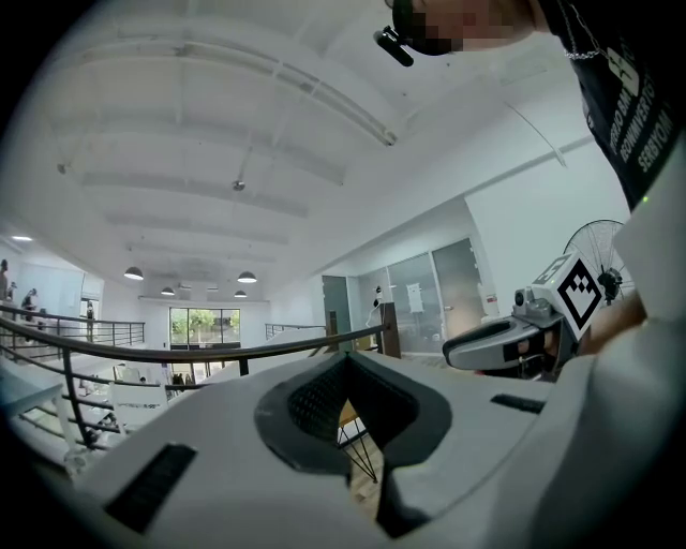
In this photo, of the point at 314,280 and the point at 461,258, the one closer to the camera is the point at 461,258.
Along the viewing axis, the point at 221,258 lies beyond the point at 352,132 by three hundred eight centimetres.
In camera coordinates, the point at 443,248 has a depth of three hundred forty-three centimetres.
In the comparison between the point at 302,158 and the point at 293,262, the closer to the camera is the point at 302,158.
